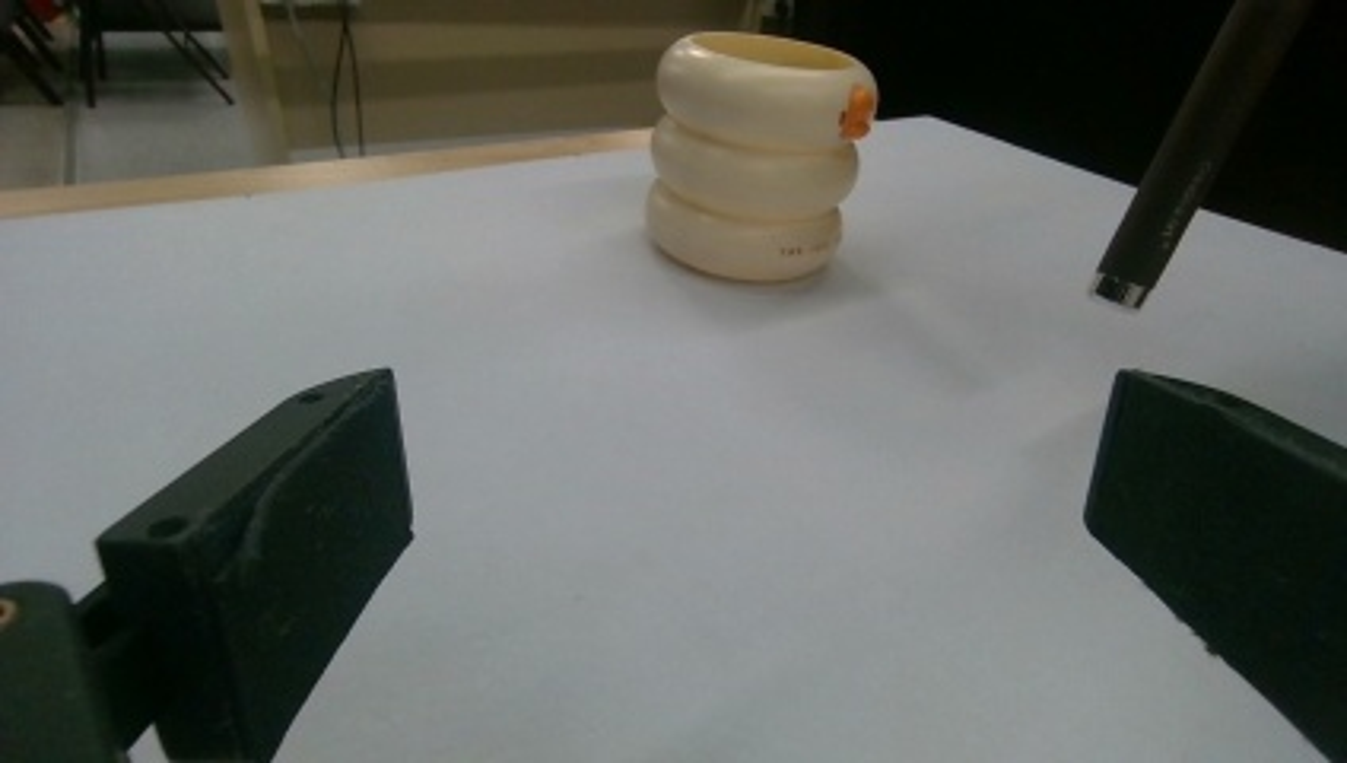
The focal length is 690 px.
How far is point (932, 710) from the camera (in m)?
0.167
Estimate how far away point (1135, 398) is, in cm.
8.5
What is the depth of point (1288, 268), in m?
0.441
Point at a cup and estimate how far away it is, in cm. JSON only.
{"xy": [770, 100], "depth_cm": 28.6}
